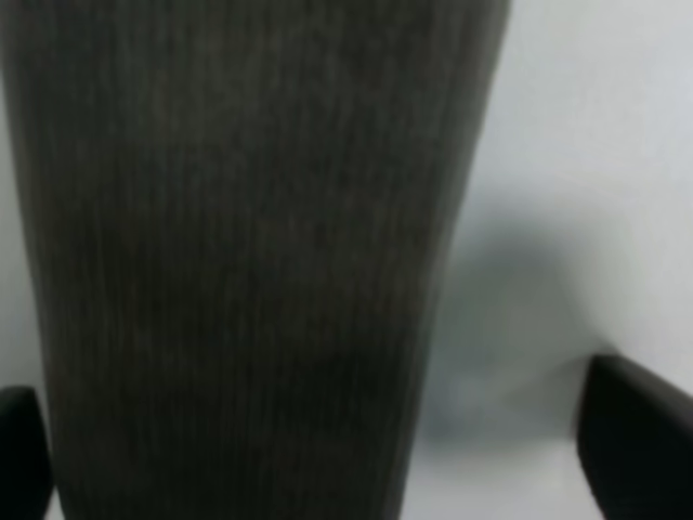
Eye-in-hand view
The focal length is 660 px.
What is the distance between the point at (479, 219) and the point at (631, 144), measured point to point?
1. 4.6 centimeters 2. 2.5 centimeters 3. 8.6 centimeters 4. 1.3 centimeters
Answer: 2.
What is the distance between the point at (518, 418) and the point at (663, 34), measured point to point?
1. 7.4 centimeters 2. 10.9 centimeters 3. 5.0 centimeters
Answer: 1.
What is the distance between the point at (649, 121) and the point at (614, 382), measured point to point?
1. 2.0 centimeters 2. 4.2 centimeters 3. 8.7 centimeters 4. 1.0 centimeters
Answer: 2.
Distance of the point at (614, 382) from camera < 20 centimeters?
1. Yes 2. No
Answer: 1.
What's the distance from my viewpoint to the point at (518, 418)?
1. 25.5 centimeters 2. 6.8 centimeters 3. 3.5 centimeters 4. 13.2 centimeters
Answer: 4.
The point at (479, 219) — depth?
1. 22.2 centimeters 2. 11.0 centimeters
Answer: 2.
